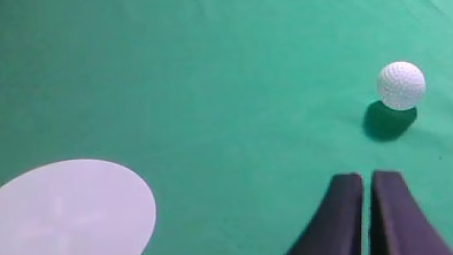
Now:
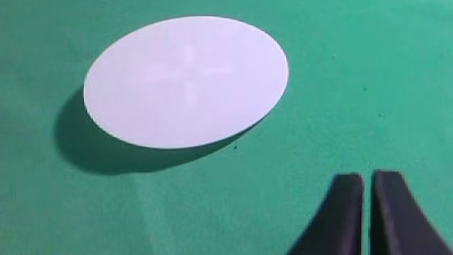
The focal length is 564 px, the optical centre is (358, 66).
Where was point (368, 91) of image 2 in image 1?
[228, 221]
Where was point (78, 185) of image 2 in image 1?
out of view
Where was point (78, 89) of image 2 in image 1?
out of view
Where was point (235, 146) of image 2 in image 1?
out of view
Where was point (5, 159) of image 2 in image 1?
out of view
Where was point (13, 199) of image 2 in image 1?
out of view
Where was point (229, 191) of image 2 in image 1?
out of view
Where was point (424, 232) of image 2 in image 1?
on the gripper
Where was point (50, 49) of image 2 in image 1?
out of view
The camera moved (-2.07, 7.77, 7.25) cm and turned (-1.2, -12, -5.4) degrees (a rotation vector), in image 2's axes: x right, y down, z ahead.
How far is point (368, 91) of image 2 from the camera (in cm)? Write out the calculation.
In image 1: (228, 221)
Lens distortion: small
Without the rotation = (228, 221) rotated by (1.2, 12, 5.4) degrees = (336, 197)
Shift in y = 197 - 91 = 106 px
Pixels from centre = 197 - 66 = 131 px
Depth = (focal length * move down - pixels from centre * move ahead) / shift = (564 * 7.77 - 131 * 7.25) / 106 = (4382.28 - 949.75) / 106 = 3432.53 / 106 = 32.4 cm
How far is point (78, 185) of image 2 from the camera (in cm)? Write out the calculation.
In image 1: out of view, so can't triangulate
Depth: about 29.3 cm
